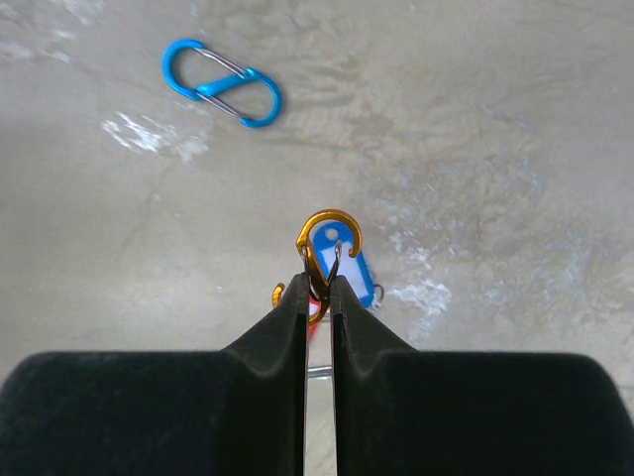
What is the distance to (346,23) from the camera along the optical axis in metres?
0.164

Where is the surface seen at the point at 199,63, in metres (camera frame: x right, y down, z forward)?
(-0.053, -0.077, 0.165)

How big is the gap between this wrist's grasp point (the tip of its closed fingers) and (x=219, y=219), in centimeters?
6.6

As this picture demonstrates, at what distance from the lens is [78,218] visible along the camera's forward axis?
18.1 cm

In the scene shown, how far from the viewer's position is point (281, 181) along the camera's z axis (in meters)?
0.182

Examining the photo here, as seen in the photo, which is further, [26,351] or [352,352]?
[26,351]

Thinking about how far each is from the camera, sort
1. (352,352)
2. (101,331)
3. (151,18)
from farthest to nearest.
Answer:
(101,331) > (151,18) > (352,352)

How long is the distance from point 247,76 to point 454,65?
91 millimetres

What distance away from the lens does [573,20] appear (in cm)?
16.8

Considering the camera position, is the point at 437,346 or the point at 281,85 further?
the point at 437,346

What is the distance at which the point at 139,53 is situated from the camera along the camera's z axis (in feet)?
0.534

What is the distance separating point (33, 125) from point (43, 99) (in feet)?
0.041

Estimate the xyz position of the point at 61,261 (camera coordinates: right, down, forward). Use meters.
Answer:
(-0.127, 0.009, 0.187)

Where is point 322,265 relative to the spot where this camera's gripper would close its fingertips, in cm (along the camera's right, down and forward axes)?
(0.1, -0.5, 4.2)

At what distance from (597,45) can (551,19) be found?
2.5 centimetres

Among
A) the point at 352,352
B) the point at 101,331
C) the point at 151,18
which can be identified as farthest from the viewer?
the point at 101,331

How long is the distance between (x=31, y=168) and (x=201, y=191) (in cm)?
7.6

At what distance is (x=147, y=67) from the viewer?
0.165m

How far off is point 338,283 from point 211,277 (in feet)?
0.277

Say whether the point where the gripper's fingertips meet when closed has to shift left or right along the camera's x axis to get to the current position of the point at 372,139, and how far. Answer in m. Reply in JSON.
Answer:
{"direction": "right", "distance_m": 0.024}

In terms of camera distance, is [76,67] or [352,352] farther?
[76,67]

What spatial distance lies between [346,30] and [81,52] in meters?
0.112

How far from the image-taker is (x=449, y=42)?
0.552ft

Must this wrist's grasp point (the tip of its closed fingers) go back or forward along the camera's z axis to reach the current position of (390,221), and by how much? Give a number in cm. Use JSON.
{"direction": "forward", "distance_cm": 4.0}

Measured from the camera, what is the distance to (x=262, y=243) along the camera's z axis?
0.623 ft

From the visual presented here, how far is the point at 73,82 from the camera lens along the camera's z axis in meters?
0.165

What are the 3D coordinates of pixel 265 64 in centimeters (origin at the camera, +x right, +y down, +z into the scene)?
(-2.5, -7.7, 16.7)
